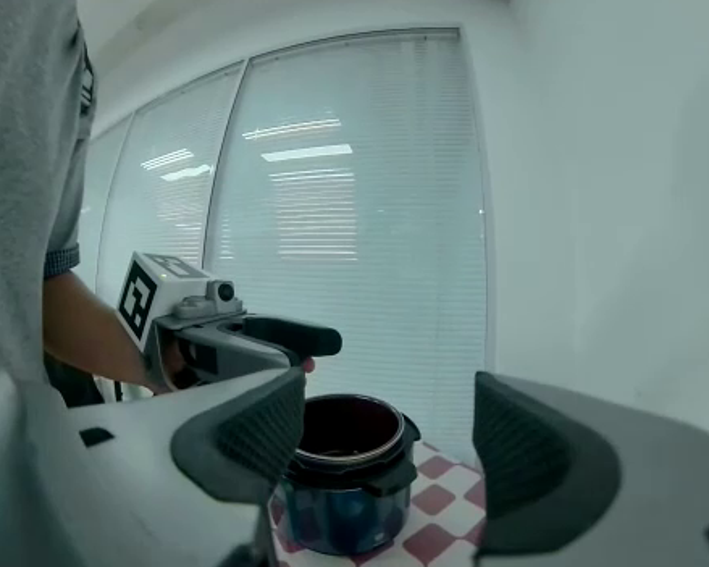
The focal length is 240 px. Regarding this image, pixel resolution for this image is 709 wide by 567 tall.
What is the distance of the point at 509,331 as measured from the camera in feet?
2.091

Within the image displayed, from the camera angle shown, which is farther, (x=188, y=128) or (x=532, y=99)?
(x=188, y=128)

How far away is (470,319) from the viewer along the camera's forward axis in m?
0.694

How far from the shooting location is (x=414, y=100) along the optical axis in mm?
753

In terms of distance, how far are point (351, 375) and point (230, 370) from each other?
2.241ft

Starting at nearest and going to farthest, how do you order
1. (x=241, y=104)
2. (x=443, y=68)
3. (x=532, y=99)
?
1. (x=532, y=99)
2. (x=443, y=68)
3. (x=241, y=104)

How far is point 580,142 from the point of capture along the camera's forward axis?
0.542m

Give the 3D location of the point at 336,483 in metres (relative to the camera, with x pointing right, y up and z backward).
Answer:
(-0.030, -0.266, -0.283)

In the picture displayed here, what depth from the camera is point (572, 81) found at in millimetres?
528

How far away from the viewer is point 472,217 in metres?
0.696

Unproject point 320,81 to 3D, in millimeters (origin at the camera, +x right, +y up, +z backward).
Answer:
(-172, 860, -856)

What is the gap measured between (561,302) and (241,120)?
1.458m

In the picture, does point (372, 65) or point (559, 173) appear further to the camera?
point (372, 65)

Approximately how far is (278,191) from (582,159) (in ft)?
3.596

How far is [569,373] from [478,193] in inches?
25.72

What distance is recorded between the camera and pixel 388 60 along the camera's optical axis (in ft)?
2.575

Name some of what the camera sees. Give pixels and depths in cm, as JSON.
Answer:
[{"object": "pot", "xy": [341, 472], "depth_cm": 28.5}]

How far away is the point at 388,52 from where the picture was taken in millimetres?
786
